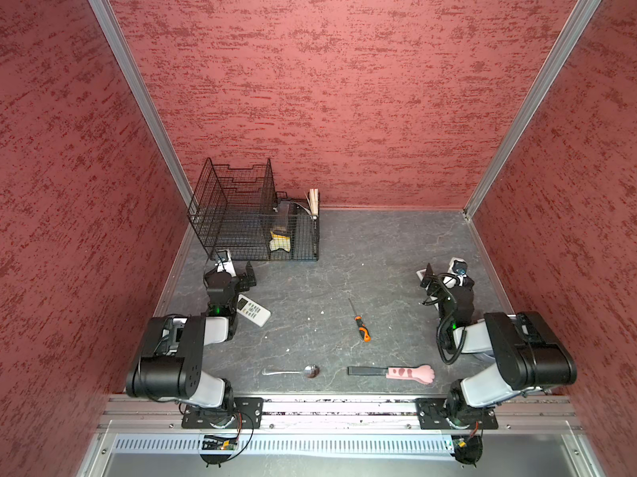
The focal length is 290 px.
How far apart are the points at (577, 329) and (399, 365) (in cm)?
47.0
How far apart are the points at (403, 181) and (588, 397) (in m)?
0.834
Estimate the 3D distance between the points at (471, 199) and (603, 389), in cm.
74.9
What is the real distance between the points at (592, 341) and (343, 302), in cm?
64.6
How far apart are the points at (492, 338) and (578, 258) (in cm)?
44.6
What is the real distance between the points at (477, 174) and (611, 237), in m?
0.538
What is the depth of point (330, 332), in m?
0.902
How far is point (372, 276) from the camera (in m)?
1.029
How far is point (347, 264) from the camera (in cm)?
107.0
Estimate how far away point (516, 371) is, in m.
0.468
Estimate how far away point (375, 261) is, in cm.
107.3
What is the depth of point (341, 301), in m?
0.962
